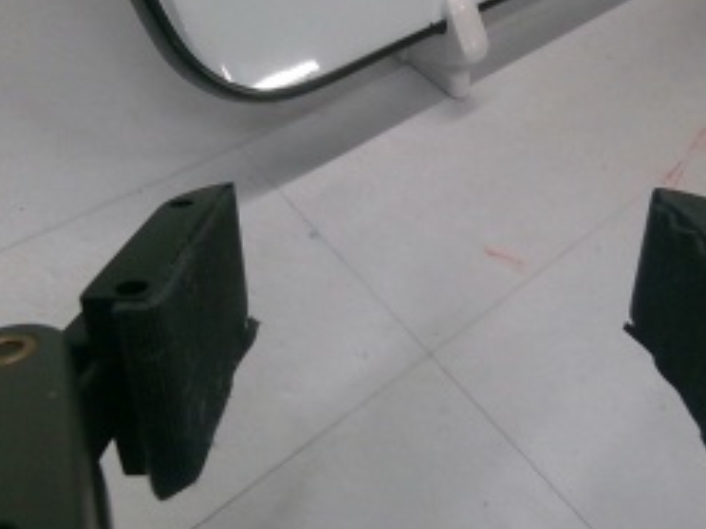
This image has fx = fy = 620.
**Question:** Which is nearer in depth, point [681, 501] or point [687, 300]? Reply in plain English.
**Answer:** Point [687, 300] is nearer the lens.

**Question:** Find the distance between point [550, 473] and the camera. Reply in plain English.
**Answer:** About 14.7 cm from the camera.

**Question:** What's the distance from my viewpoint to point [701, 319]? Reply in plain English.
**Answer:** It's 8.7 cm away.

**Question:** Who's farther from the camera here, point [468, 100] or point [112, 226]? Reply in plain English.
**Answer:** It would be point [468, 100].

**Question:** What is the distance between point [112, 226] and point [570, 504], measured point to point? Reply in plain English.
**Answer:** approx 14.3 cm

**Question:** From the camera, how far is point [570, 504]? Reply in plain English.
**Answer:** Point [570, 504] sits about 14.3 cm away.

